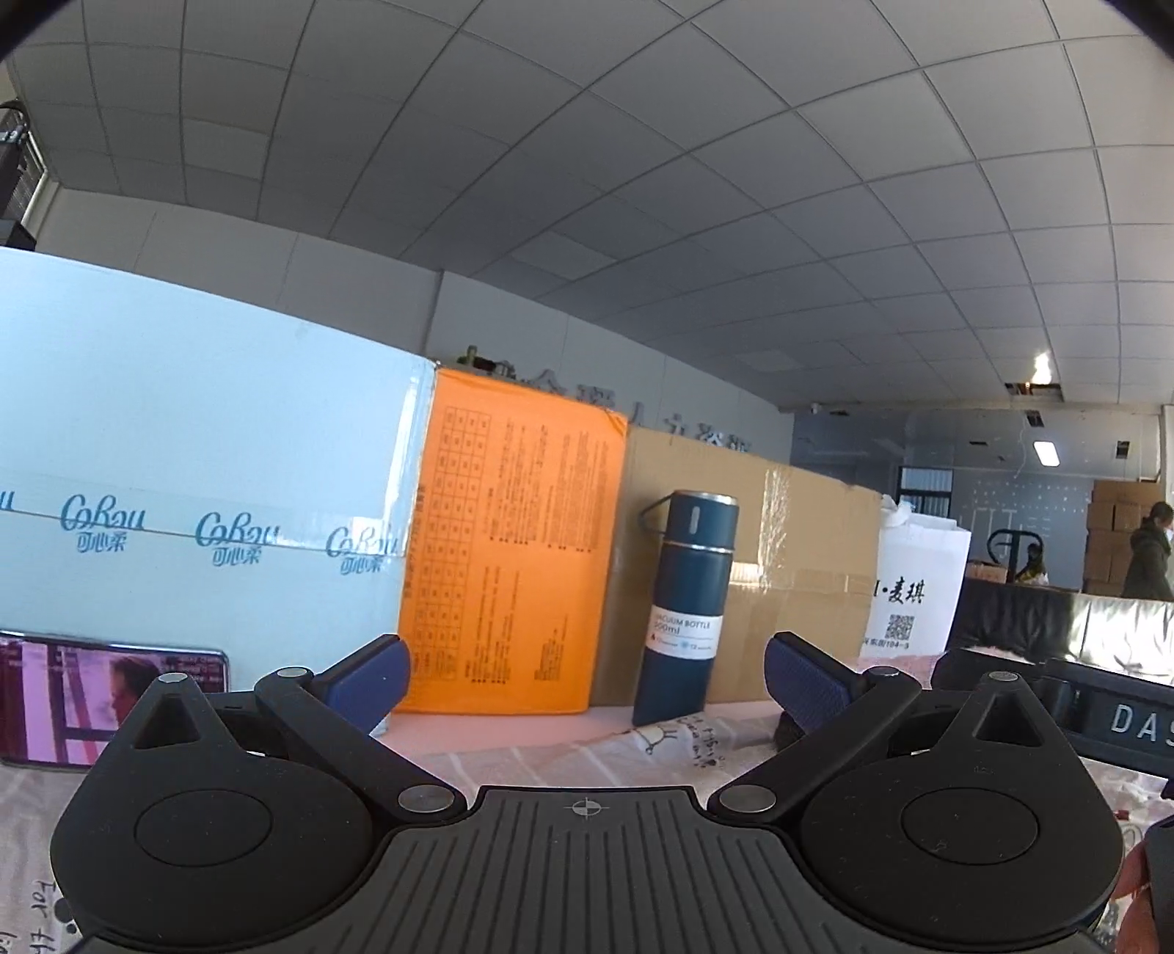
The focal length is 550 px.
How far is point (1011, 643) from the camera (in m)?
1.330
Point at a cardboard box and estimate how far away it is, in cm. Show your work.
Position in the image: (519, 472)
Edge pixels: (486, 713), (531, 389)
Apparent size = √((531 − 486)² + (713 − 389)²) = 327 px
Actual size ≈ 28.4 cm
Depth = focal length × actual size / apparent size = 550 × 28.4 / 327 = 47.8 cm
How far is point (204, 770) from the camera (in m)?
0.056
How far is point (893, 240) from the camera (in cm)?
242.6
